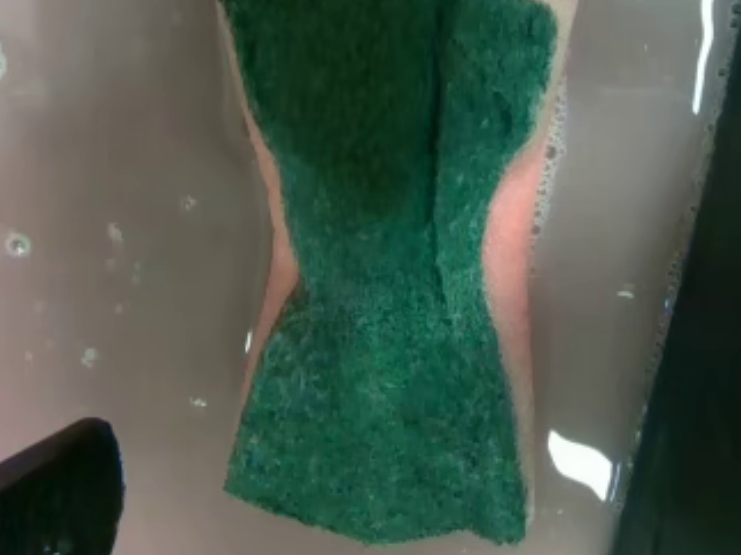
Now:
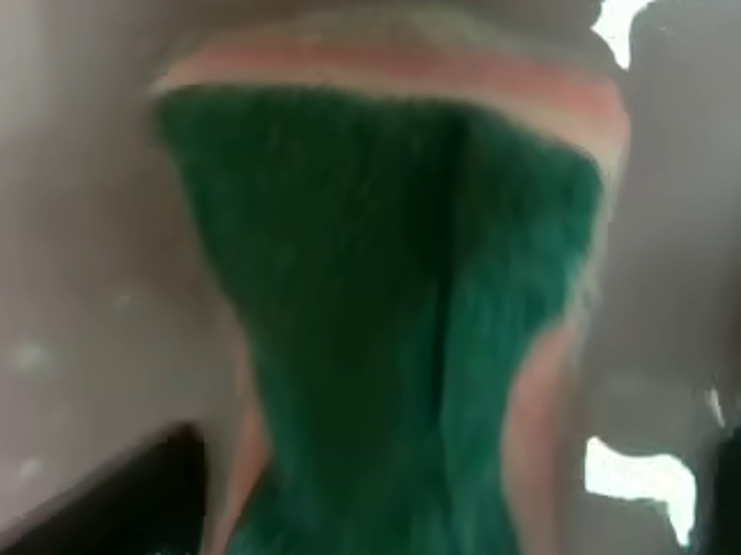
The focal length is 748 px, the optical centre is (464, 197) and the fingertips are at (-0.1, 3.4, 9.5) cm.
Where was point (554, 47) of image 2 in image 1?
out of view
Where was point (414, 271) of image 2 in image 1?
[414, 87]
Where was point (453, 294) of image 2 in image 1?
[443, 106]
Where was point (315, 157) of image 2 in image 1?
out of view
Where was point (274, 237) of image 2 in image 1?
[306, 65]
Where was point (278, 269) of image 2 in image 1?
[310, 91]
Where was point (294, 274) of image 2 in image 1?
[323, 94]
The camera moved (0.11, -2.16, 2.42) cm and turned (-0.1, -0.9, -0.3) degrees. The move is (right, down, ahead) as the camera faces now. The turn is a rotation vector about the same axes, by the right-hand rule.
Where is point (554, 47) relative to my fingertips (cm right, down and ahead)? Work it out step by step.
Match in image 1: out of view, so can't triangulate
Depth by eye ≈ 10.3 cm
Right of the camera = (x - centre x) × depth / focal length = (554 - 464) × 10.3 / 748 = 1.2 cm
Down from the camera = (y - centre y) × depth / focal length = (47 - 197) × 10.3 / 748 = -2.1 cm
Offset = (right, down, depth) - fingertips = (1.2, -2.1, 10.3) - (-0.1, 3.4, 9.5) = (1.3, -5.5, 0.8) cm
Would closing now pinch that exact spot? no
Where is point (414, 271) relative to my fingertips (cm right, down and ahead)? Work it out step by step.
Match in image 1: (414, 87)
Lens distortion: small
Corrected for the turn = (414, 87) rotated by (0.1, 0.9, 0.3) degrees = (426, 86)
Disparity in y = 86 - 271 = -185 px
Pixels from centre = 86 - 197 = -111 px
Depth = (focal length × move down - pixels from centre × move ahead) / disparity = (748 × (-2.16) - (-111) × 2.42) / (-185) = (-1615.68 - (-268.62)) / (-185) = -1347.06 / (-185) = 7.3 cm
Right of the camera = (x - centre x) × depth / focal length = (414 - 464) × 7.3 / 748 = -0.5 cm
Down from the camera = (y - centre y) × depth / focal length = (271 - 197) × 7.3 / 748 = 0.7 cm
Offset = (right, down, depth) - fingertips = (-0.5, 0.7, 7.3) - (-0.1, 3.4, 9.5) = (-0.4, -2.7, -2.2) cm
Would closing now pinch that exact spot? no
